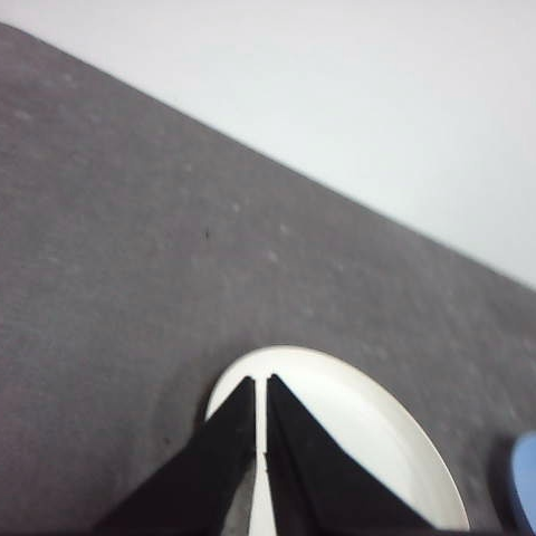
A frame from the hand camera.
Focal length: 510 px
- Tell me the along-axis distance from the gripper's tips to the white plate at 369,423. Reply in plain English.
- Measured along the approach axis, the fingertips are short of the white plate at 369,423 by 22.9 centimeters.
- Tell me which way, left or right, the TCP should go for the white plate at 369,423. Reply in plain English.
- Relative to the end effector, the white plate at 369,423 falls on the right.
